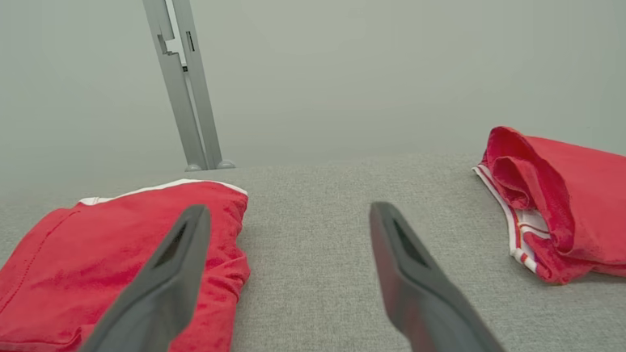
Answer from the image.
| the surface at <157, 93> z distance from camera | 756 mm |
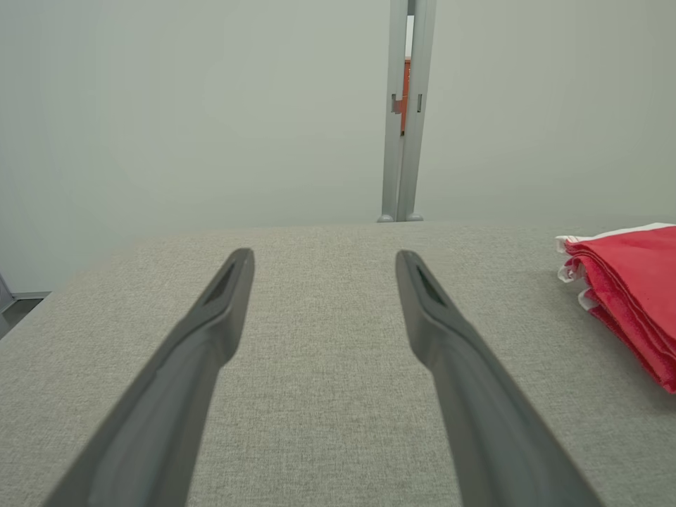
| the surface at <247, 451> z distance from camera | 206 mm |
